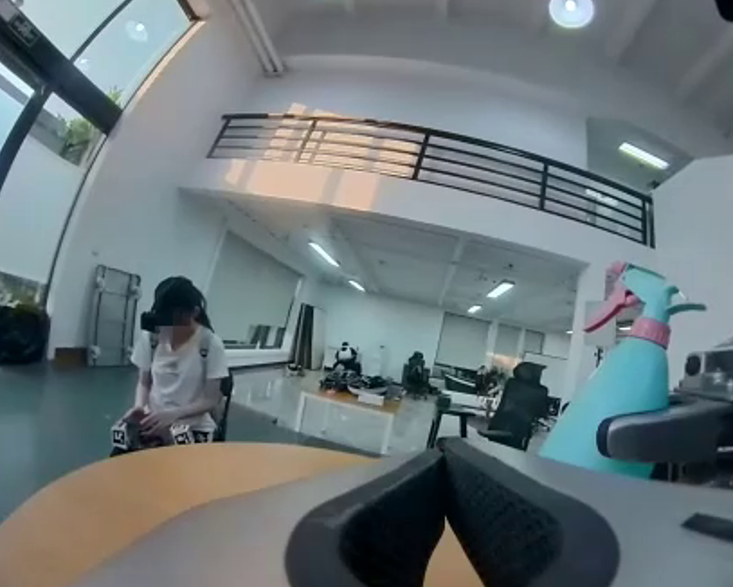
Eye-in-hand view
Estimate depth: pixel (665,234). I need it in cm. 188.1 cm.
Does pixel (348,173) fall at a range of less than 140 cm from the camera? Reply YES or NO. NO.
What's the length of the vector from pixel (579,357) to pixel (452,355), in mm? 4385 mm.
